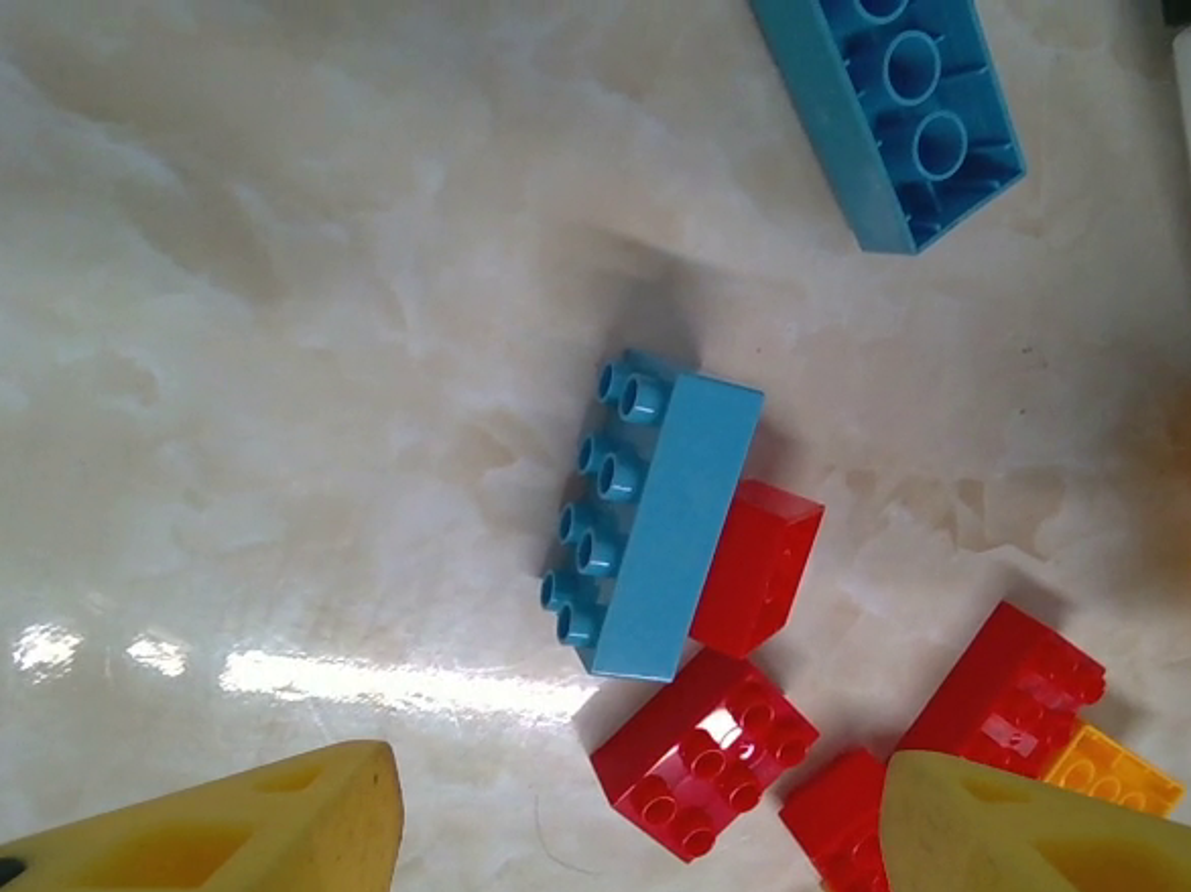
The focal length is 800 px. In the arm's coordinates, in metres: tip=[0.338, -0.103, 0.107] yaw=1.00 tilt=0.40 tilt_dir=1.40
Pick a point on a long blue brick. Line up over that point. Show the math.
Long blue brick: pixel (661, 462)
Spot straight below the gripper: (487, 530)
Gap right in the picture ≈ 0.028 m
Gap up in the picture ≈ 0.021 m
Picture right, in the arm's axes = (cos(yaw), sin(yaw)) = (cos(1.00), sin(1.00)) = (0.540, 0.841)
Picture up, in the arm's axes = (-sin(yaw), cos(yaw)) = (-0.841, 0.540)
Move = gap right × picture right + gap up × picture up = 0.028 × (0.540, 0.841) + 0.021 × (-0.841, 0.540) = (-0.003, 0.035) m
Goal = tip + move = (0.338, -0.103) + (-0.003, 0.035) = (0.335, -0.068) m
Length of the move = √((-0.003)² + 0.035²) = 0.035 m
Lined up already (within 0.02 m)? 0.035 ≥ 0.02, so no
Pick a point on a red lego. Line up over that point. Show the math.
Red lego: pixel (694, 760)
Spot straight below the gripper: (487, 530)
Gap right in the picture ≈ 0.041 m
Gap up in the picture ≈ -0.055 m
Picture right, in the arm's axes = (cos(yaw), sin(yaw)) = (cos(1.00), sin(1.00)) = (0.540, 0.841)
Picture up, in the arm's axes = (-sin(yaw), cos(yaw)) = (-0.841, 0.540)
Move = gap right × picture right + gap up × picture up = 0.041 × (0.540, 0.841) + (-0.055) × (-0.841, 0.540) = (0.068, 0.005) m
Goal = tip + move = (0.338, -0.103) + (0.068, 0.005) = (0.406, -0.098) m
Length of the move = √(0.068² + 0.005²) = 0.068 m
Lined up already (within 0.02 m)? 0.068 ≥ 0.02, so no
